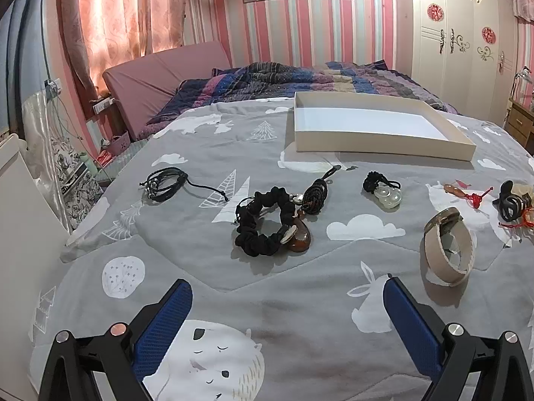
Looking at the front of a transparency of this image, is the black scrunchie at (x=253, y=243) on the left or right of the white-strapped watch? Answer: left
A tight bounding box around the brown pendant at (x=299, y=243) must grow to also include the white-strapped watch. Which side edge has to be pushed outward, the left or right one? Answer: right
